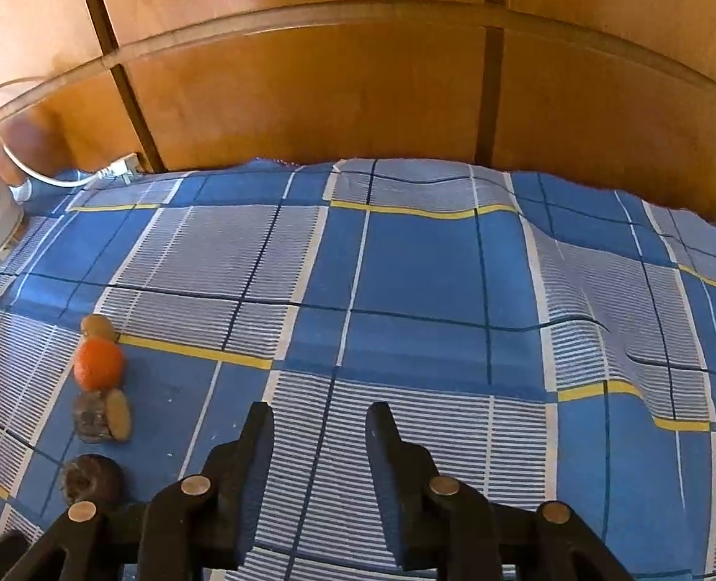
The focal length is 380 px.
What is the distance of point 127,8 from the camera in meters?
0.254

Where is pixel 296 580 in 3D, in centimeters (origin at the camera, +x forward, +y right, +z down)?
(14.8, -2.7, 14.4)

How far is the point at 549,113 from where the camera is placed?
12.39 inches

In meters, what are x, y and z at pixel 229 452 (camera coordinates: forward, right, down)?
(0.087, -0.032, 0.041)

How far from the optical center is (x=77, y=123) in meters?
0.360

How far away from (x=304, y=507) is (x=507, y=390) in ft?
0.441

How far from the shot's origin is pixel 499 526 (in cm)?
6.6

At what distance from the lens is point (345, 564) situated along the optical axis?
154mm

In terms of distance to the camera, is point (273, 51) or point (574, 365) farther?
point (273, 51)

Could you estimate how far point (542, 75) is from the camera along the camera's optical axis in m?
0.288

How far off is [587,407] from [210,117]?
0.427 meters

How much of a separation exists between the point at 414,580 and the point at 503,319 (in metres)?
0.170

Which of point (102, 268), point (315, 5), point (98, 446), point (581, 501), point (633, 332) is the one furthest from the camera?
point (102, 268)

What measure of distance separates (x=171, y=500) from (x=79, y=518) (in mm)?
22

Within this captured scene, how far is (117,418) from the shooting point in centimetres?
18.8

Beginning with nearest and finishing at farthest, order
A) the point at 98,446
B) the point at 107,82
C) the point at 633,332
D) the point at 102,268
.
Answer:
1. the point at 98,446
2. the point at 633,332
3. the point at 102,268
4. the point at 107,82

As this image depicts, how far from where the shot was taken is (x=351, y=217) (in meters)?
0.314

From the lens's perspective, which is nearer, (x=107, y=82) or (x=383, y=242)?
(x=383, y=242)

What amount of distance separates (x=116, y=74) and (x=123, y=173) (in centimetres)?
12.8

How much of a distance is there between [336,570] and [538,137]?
1.312 ft

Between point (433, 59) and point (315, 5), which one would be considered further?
point (433, 59)

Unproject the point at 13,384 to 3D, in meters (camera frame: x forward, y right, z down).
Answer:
(0.217, -0.288, 0.076)

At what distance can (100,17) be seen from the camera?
260mm
